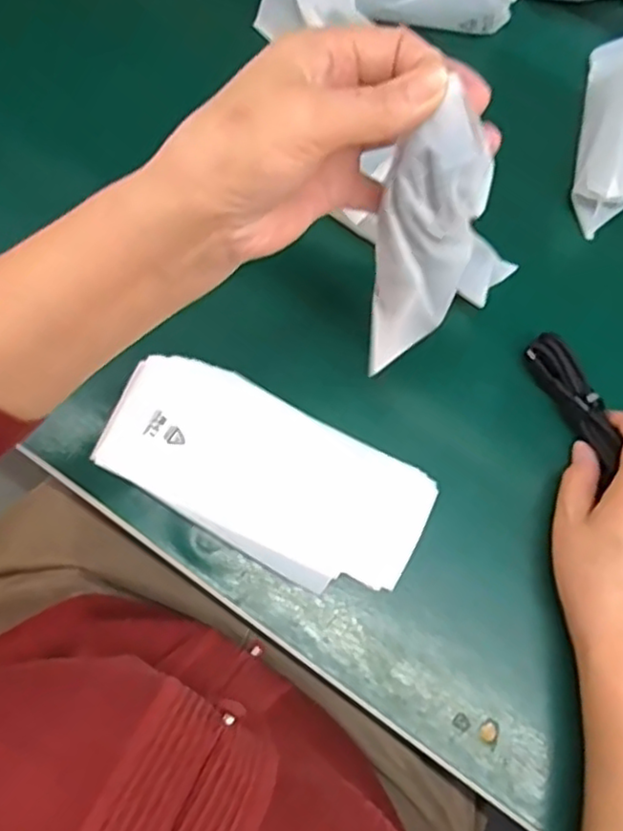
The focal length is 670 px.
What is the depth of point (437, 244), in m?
0.292
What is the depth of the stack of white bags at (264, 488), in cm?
41.0
